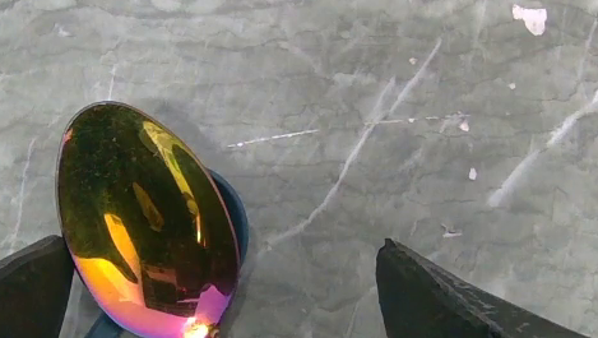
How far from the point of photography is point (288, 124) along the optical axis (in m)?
0.178

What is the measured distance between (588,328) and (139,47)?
6.43 inches

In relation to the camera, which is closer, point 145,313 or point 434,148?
point 145,313

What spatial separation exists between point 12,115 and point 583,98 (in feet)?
0.611

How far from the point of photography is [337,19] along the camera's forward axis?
191mm

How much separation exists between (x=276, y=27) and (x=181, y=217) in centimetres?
8.1

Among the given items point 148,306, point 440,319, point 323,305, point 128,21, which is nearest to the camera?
point 440,319

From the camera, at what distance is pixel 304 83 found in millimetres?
182

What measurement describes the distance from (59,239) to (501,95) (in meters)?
0.144

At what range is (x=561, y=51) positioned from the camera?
19.5 centimetres

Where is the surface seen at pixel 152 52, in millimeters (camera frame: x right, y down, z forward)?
(-49, -39, 181)

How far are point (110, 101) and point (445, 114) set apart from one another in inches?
4.16

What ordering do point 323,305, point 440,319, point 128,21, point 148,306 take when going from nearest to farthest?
point 440,319 < point 148,306 < point 323,305 < point 128,21

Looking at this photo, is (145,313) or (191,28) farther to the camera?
(191,28)

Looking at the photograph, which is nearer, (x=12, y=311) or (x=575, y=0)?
(x=12, y=311)

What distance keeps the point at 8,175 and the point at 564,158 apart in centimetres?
17.5

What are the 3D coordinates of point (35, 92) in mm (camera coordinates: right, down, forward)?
(-86, -25, 172)

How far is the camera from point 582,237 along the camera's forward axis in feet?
0.575

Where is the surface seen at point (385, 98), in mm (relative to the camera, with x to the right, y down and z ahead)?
(28, -23, 184)

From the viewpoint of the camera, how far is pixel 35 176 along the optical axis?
16.4cm

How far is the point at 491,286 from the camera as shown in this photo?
168 mm

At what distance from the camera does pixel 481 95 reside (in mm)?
187

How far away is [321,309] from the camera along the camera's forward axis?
161mm
